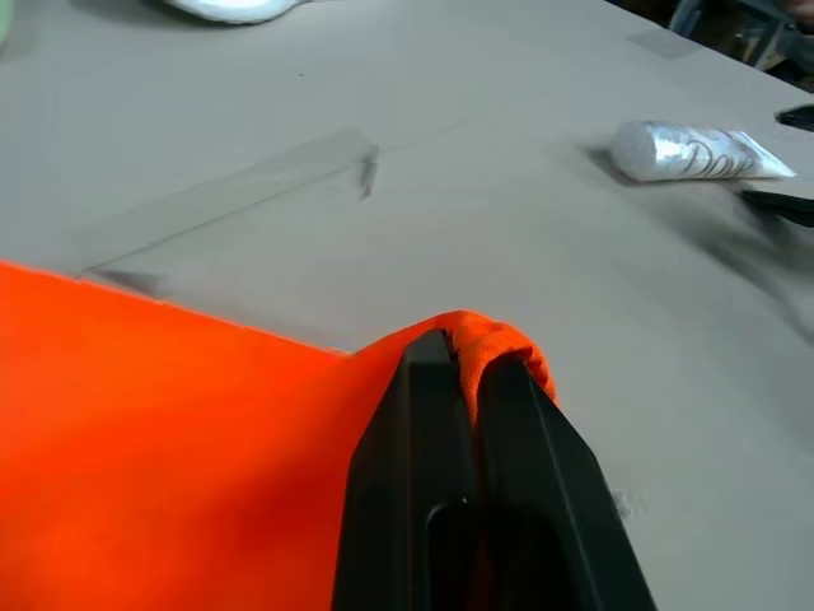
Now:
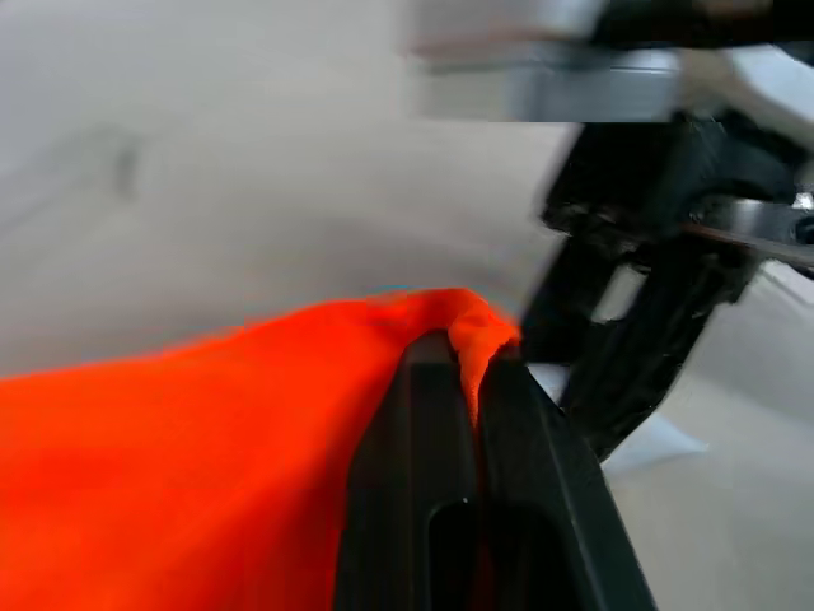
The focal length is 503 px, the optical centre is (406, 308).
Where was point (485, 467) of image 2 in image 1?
on the gripper
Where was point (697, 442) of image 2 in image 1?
out of view
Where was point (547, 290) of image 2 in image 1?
moved
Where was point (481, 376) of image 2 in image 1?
on the gripper
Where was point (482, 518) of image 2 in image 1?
on the gripper
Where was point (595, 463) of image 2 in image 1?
on the gripper
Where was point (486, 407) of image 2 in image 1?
on the gripper
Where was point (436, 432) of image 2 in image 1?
on the gripper
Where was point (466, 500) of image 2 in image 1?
on the gripper
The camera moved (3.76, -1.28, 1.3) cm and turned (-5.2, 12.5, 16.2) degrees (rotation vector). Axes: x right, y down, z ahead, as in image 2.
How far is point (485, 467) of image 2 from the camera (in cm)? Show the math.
Same point in image 1: it moves with the camera, so can't triangulate
Depth ≈ 6.1 cm
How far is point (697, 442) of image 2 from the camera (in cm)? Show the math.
Same point in image 1: out of view, so can't triangulate
Depth ≈ 19.0 cm
